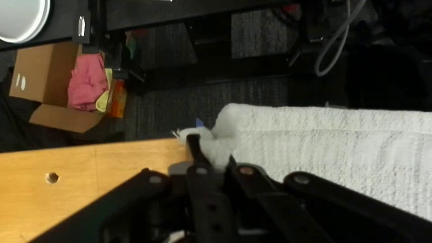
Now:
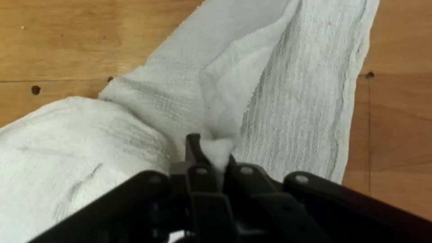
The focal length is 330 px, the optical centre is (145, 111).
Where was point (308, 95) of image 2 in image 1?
out of view
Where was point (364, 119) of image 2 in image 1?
out of view
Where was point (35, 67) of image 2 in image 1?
out of view
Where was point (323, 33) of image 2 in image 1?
out of view
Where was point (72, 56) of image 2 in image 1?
out of view
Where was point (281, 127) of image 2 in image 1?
out of view
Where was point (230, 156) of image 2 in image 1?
on the gripper
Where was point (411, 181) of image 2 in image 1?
out of view
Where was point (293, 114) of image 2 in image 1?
out of view
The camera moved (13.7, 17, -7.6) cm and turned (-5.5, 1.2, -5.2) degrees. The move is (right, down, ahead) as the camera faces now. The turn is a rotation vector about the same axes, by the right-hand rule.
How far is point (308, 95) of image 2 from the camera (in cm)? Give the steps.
Same point in image 1: out of view, so can't triangulate
Depth ≈ 25.9 cm
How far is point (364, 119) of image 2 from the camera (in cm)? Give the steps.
Same point in image 1: out of view, so can't triangulate
Depth ≈ 25.6 cm
